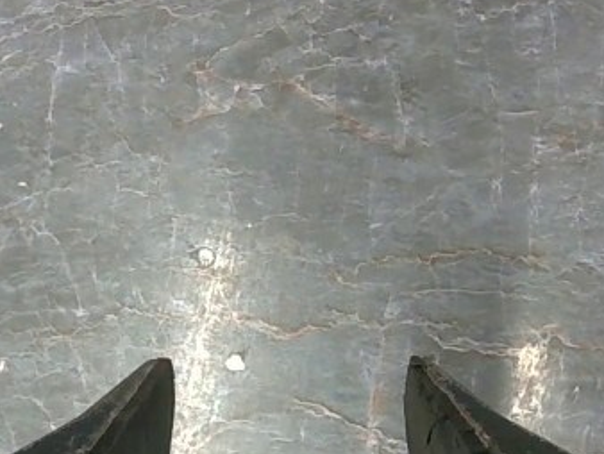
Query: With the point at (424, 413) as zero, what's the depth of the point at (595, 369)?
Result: ~104 mm
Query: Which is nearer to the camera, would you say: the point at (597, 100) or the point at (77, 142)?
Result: The point at (597, 100)
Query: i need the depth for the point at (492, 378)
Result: ~235 mm
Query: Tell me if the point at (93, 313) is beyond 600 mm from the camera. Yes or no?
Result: No
